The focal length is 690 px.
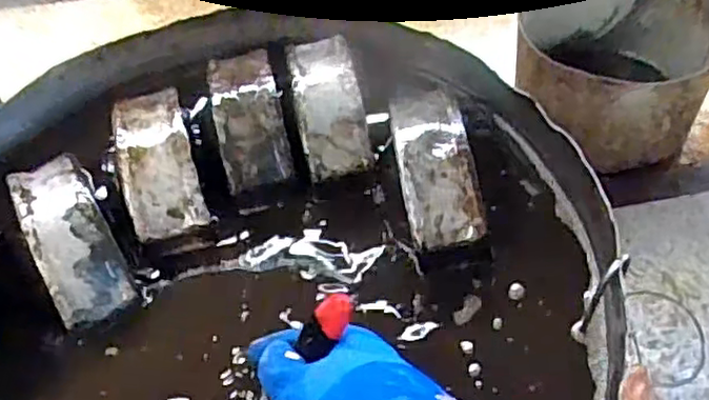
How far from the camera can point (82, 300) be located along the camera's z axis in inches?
21.29

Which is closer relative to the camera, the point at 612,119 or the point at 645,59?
the point at 612,119

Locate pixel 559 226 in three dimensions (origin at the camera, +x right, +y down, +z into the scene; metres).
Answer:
(0.173, 0.023, 0.588)

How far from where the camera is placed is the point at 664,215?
3.125ft

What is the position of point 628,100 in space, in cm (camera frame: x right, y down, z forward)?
(36.1, -13.1, 91.5)

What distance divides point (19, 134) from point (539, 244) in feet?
1.586

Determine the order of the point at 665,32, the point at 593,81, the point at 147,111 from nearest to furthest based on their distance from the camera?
the point at 147,111, the point at 593,81, the point at 665,32

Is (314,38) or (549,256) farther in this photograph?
(314,38)

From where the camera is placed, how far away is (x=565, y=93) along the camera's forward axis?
3.099 feet

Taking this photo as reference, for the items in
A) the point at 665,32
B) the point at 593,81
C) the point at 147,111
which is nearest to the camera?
the point at 147,111

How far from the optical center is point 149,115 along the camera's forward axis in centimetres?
62.7

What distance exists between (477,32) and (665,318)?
2.007 ft

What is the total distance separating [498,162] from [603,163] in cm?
41.6

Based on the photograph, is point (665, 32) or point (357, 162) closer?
point (357, 162)

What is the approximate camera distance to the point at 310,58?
648 millimetres

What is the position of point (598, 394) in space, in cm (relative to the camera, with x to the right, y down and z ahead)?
(17.7, 14.1, 50.5)

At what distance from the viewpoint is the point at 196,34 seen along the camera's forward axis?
70.8 cm

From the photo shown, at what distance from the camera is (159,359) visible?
1.790 ft

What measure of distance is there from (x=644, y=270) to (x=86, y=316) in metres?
0.697

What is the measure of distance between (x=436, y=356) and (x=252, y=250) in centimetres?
18.4

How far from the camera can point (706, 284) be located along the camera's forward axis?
90.2 centimetres

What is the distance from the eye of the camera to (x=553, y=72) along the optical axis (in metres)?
0.940

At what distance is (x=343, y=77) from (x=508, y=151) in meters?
0.164
